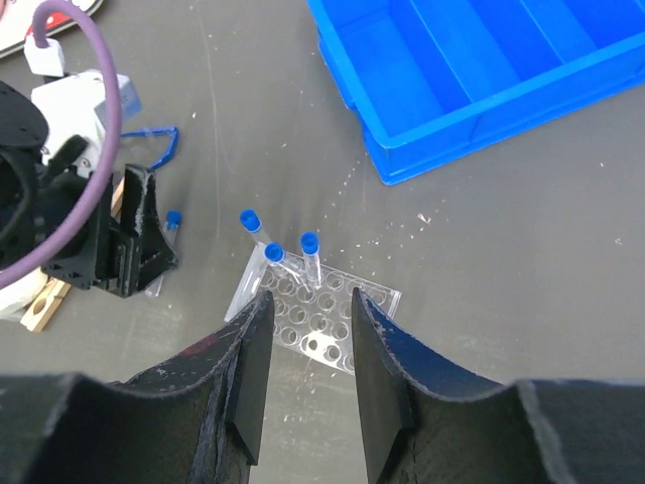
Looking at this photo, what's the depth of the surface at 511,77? 39.1 centimeters
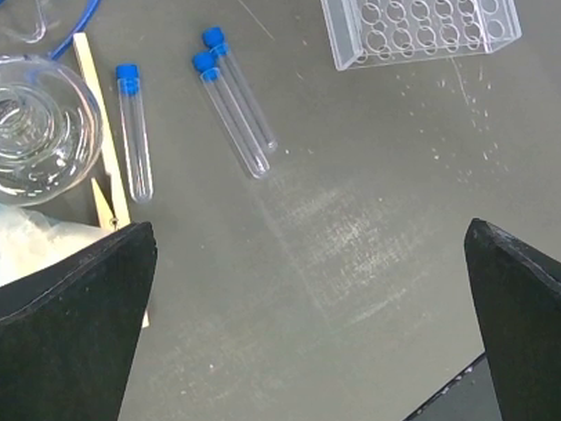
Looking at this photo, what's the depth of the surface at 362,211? 36.8 centimeters
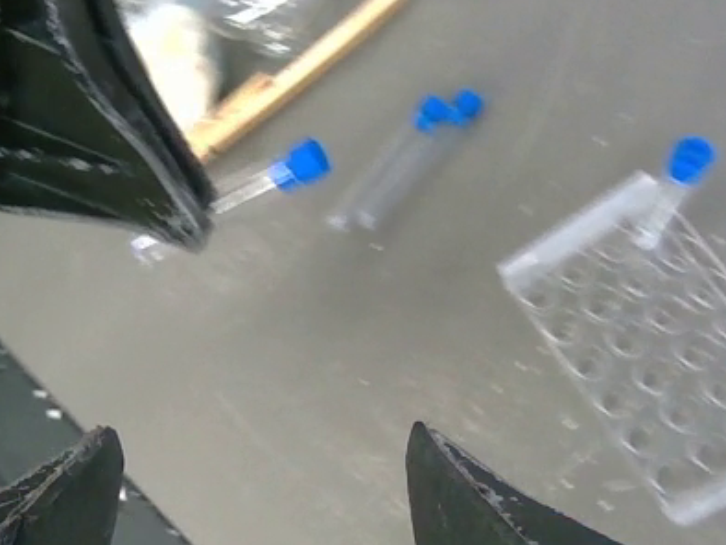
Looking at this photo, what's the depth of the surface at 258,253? 41.4 centimeters
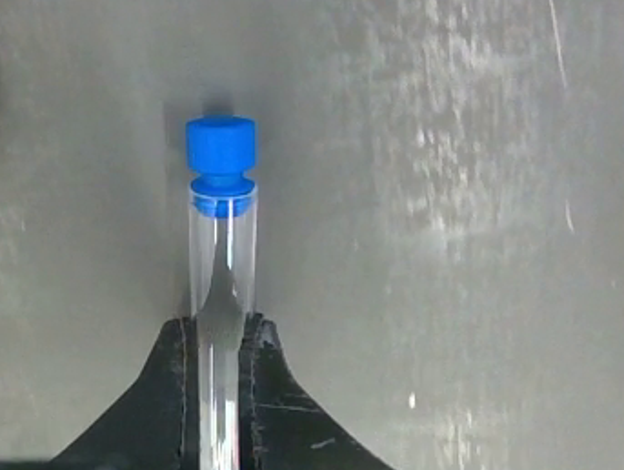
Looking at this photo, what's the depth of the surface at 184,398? 9.8 centimeters
